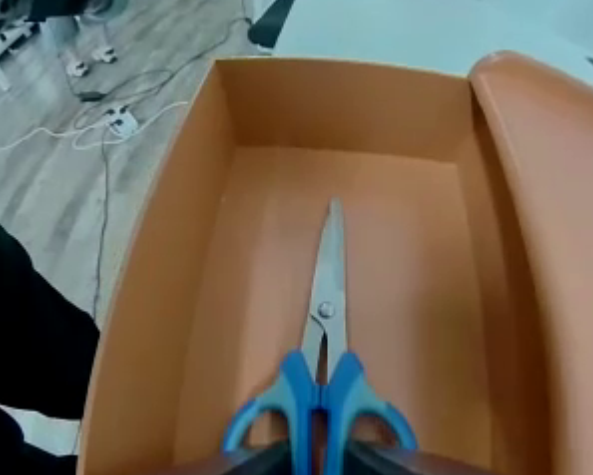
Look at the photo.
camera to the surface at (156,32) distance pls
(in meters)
Roughly 2.123 meters.

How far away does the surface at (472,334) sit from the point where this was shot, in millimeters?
Roughly 136 millimeters.

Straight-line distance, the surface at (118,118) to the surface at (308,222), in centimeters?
Roughly 169.2 centimeters.

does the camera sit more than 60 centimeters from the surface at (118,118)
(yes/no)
Yes.

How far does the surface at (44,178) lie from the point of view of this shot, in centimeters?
Roughly 130.0 centimeters.

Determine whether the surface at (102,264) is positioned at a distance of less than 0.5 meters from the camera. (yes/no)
No.

